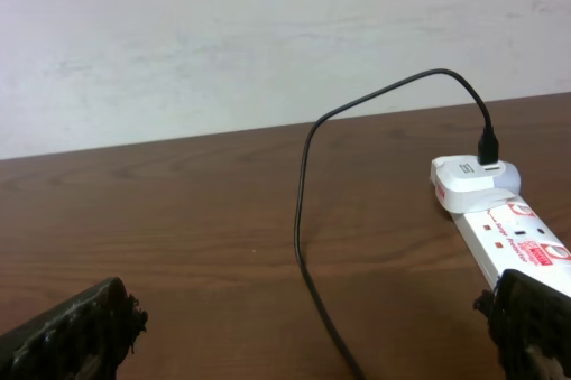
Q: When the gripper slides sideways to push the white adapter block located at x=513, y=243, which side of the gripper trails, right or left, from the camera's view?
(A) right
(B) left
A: (B)
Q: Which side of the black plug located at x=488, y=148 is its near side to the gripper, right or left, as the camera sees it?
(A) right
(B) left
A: (B)
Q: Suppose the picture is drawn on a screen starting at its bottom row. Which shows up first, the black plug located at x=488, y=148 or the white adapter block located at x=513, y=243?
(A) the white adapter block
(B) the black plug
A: (A)
